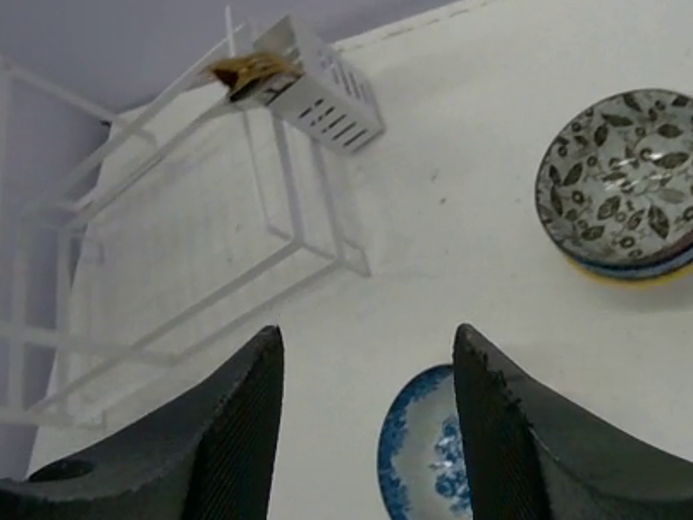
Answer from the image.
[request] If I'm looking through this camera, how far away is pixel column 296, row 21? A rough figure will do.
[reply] ~59cm.
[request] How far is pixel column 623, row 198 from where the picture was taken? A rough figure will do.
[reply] ~44cm.
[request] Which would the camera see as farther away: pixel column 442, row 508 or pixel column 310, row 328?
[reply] Pixel column 310, row 328.
